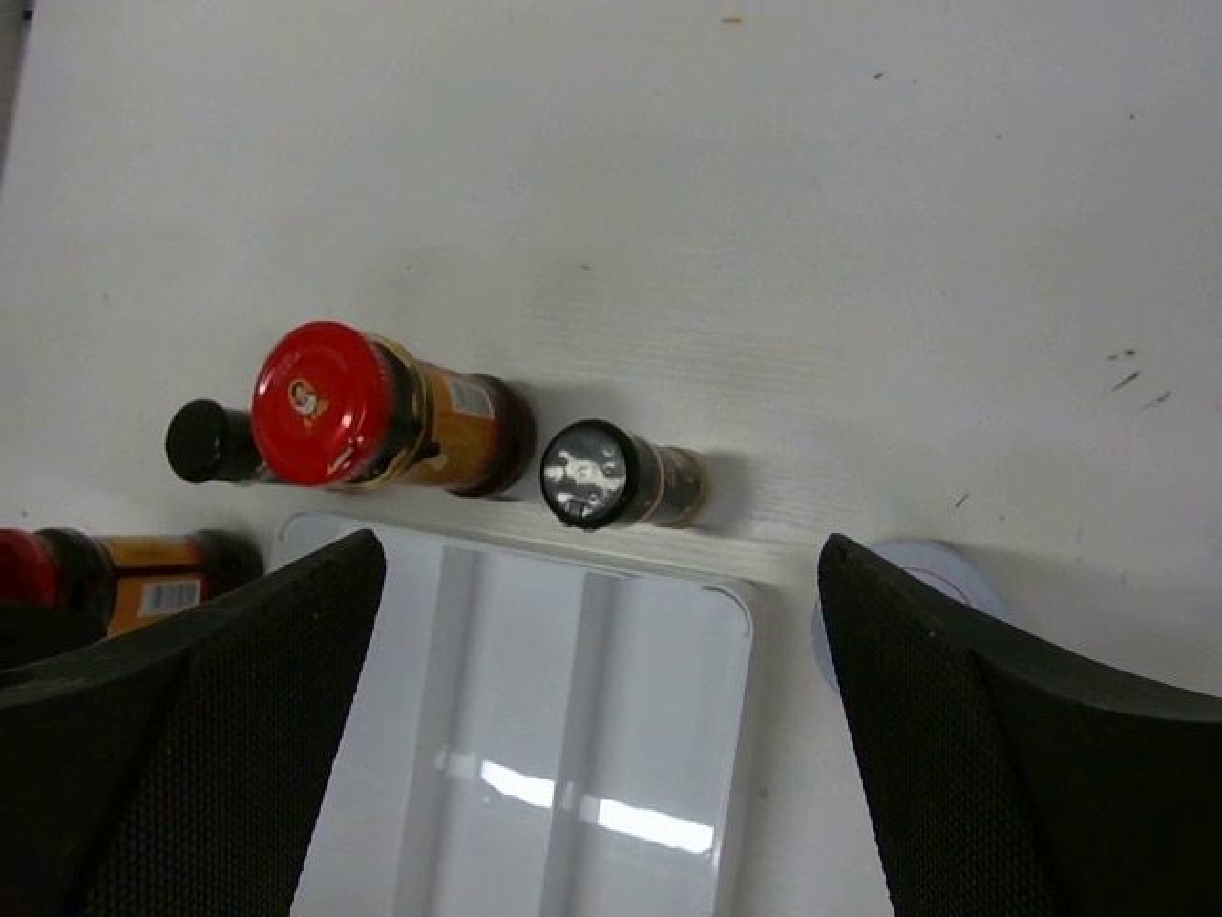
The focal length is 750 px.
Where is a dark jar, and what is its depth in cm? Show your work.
Position in the image: (604, 478)
Endpoints: (624, 430), (624, 526)
Apparent size = 526 − 430 = 96 px
Real size ≈ 3.6 cm
Distance = focal length × real size ÷ apparent size = 750 × 3.6 ÷ 96 = 28.1 cm
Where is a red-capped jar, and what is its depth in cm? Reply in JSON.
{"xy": [350, 411], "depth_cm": 28.3}
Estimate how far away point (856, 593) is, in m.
0.12
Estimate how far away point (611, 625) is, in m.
0.37
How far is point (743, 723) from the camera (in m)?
0.32
